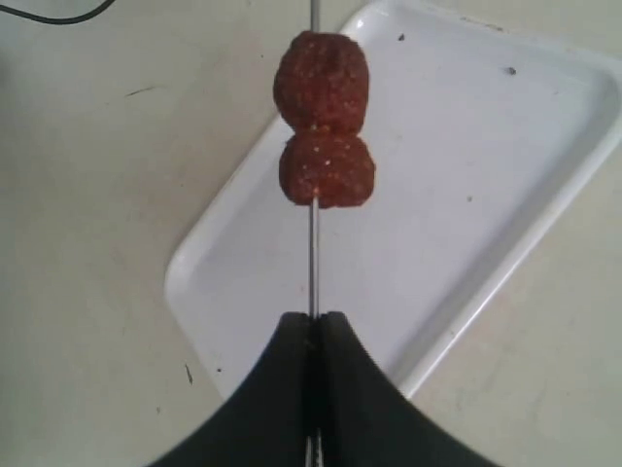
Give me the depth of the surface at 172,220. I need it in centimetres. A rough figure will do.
~38 centimetres.
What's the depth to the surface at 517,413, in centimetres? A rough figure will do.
~20 centimetres.
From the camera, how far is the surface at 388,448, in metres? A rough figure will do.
~0.06 metres.
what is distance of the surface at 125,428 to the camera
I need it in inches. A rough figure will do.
~13 inches.
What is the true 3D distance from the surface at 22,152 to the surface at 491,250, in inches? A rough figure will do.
~22 inches.
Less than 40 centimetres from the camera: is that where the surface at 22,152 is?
No.
